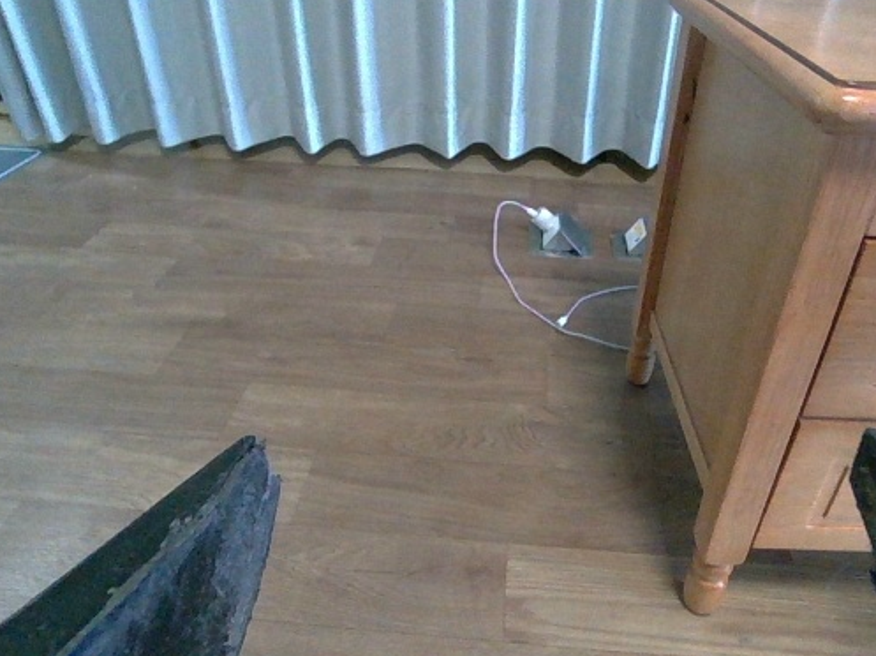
depth reading for the wooden nightstand near [848, 274] - 17.9 in.
the wooden nightstand near [848, 274] offset from gripper (L/R) - 8.9 in right.
